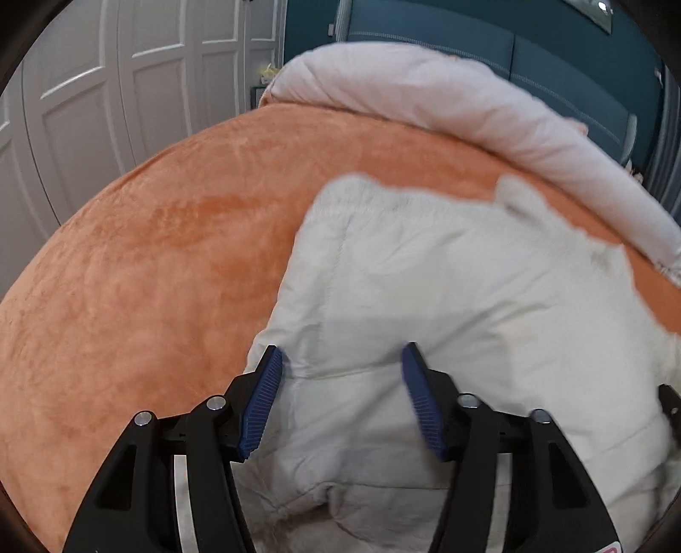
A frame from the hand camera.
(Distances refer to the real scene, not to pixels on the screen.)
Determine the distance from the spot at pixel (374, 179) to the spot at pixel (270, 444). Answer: 30.1cm
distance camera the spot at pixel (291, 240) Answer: 21.5cm
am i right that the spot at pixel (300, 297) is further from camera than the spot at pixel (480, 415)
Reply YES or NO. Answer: YES
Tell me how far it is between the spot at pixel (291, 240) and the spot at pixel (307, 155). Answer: 19.8cm
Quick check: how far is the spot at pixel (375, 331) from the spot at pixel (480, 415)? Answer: 6.9cm
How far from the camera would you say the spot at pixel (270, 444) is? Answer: 10.2cm
